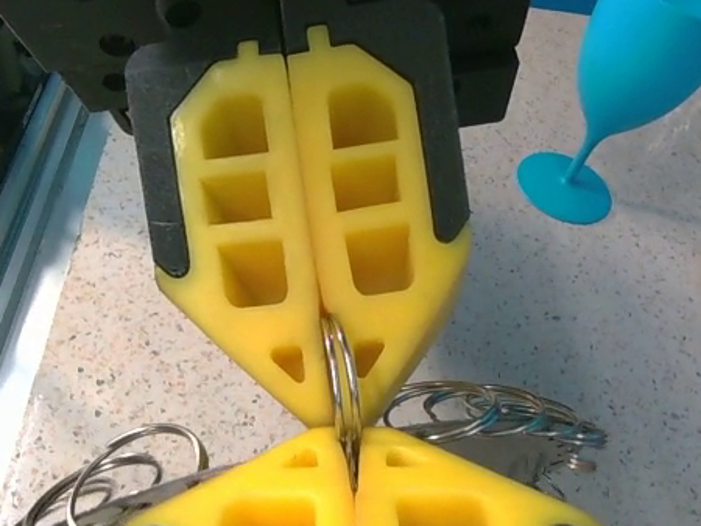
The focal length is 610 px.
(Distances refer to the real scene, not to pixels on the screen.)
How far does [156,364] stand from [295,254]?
24.8cm

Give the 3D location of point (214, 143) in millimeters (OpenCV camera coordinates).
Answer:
(-23, -20, 101)

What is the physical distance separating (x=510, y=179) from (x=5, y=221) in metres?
0.344

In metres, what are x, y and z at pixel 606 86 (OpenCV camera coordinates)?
(0.156, -0.108, 0.366)

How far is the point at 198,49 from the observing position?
0.101 meters

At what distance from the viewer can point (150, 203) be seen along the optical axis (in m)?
0.099

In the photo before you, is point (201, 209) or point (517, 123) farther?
point (517, 123)

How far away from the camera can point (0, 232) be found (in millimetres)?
359

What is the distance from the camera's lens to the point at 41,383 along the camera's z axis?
304mm

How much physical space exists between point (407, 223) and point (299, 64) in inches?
1.23

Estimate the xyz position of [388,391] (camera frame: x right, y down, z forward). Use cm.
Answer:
(0.6, 2.0, 9.8)

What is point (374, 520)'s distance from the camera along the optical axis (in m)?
0.066

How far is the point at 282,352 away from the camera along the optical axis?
0.097 meters

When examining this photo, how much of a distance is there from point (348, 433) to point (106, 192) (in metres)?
0.341

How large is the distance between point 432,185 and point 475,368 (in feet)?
0.895

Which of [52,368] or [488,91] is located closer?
[488,91]

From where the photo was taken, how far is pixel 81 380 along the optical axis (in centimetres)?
30.8

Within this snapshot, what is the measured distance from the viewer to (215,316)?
9.7cm

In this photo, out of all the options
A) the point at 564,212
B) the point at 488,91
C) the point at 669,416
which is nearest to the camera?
the point at 488,91

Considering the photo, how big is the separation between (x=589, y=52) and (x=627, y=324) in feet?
0.568

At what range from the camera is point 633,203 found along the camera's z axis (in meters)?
0.466

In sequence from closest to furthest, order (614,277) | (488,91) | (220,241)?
(220,241)
(488,91)
(614,277)

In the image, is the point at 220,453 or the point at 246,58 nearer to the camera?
the point at 246,58
